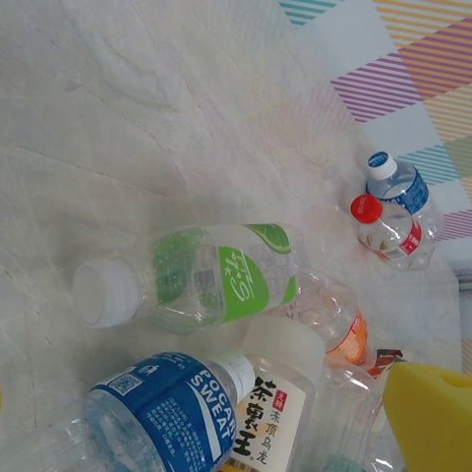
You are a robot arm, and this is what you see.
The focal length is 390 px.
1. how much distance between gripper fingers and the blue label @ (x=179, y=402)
9.1 cm
